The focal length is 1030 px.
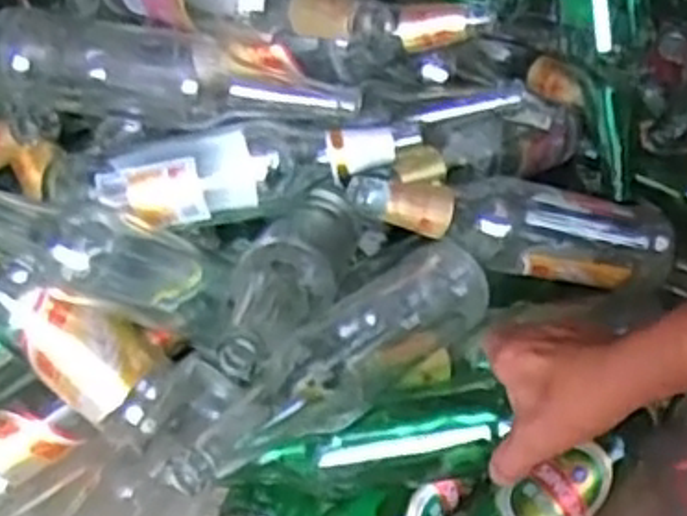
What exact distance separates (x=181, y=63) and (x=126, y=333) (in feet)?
0.67

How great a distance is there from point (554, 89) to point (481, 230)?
0.579 feet

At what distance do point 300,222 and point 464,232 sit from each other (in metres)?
0.12

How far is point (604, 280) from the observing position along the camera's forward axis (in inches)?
30.07

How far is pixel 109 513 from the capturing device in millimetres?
782

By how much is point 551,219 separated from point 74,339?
347mm

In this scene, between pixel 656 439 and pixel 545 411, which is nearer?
pixel 545 411

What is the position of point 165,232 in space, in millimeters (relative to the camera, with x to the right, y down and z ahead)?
(-125, -18, 746)

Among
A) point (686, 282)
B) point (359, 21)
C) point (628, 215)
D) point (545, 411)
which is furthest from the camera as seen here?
point (686, 282)

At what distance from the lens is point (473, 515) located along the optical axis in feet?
2.35

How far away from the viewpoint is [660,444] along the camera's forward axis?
77.5 centimetres

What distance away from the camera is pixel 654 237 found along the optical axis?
0.78 metres

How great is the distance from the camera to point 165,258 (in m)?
0.73

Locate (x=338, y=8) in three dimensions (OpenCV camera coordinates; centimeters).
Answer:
(-0.3, -16.4, 68.2)

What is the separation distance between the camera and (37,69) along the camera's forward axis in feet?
2.51

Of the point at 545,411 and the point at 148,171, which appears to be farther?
the point at 148,171

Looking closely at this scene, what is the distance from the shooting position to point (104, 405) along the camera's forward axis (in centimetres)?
73.4

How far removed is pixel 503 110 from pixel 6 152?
36.4cm

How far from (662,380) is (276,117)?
34.6 cm

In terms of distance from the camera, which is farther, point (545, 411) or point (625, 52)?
point (625, 52)

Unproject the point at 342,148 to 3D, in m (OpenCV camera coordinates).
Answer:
(0.000, -0.077, 0.736)

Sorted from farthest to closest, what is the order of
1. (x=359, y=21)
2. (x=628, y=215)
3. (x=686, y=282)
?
(x=686, y=282) → (x=628, y=215) → (x=359, y=21)

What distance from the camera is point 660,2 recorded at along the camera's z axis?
2.439 ft
